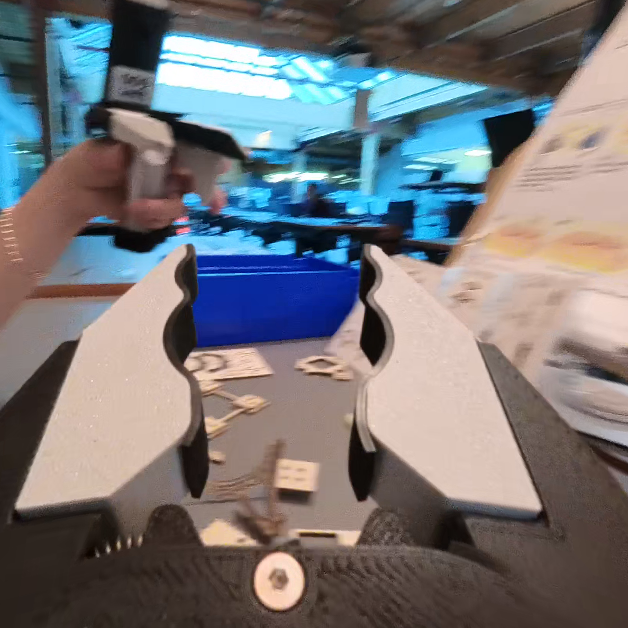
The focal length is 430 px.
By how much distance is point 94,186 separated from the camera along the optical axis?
329 millimetres

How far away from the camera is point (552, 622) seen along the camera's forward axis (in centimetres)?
5.2

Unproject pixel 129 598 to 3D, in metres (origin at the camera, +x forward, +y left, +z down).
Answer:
(0.049, 0.021, 0.032)

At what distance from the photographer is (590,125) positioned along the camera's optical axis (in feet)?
1.535

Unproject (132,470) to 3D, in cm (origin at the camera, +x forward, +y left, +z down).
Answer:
(6.5, 2.9, 2.4)

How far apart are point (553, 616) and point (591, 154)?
50.9 centimetres

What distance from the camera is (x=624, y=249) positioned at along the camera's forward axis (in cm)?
37.9

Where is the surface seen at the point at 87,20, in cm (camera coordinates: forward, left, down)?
(441.7, 262.7, -337.7)

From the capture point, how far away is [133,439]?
6.9cm

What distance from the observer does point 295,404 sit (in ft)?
1.425

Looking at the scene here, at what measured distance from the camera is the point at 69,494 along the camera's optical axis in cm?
6.2

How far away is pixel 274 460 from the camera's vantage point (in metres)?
0.291

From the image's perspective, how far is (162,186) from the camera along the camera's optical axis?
1.085 ft

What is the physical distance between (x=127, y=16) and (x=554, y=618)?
392 millimetres
